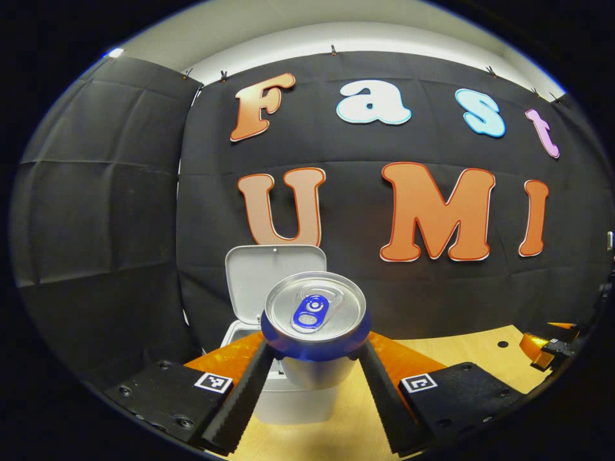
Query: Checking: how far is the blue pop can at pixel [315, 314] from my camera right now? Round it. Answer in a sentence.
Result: From the look of it, the blue pop can at pixel [315, 314] is 0.10 meters from the camera.
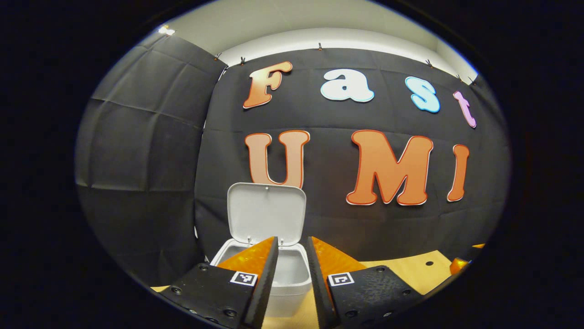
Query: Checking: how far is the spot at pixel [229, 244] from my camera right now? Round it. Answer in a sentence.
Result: From the look of it, the spot at pixel [229, 244] is 0.34 meters from the camera.
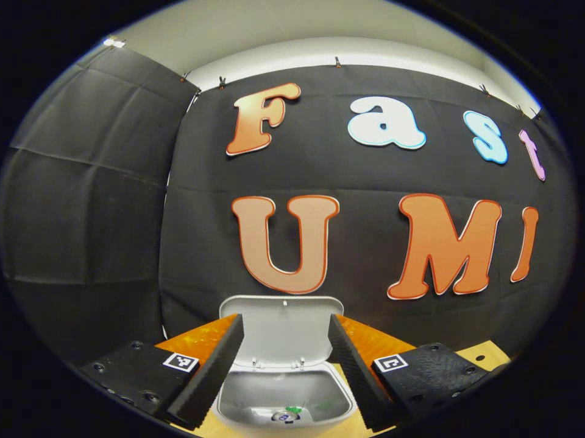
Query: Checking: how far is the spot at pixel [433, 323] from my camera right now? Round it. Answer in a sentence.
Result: From the look of it, the spot at pixel [433, 323] is 0.41 meters from the camera.
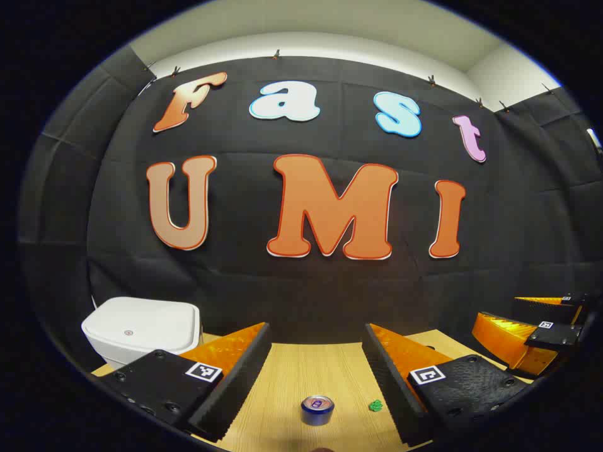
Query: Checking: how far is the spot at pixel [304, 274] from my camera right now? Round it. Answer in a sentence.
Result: From the look of it, the spot at pixel [304, 274] is 0.58 meters from the camera.
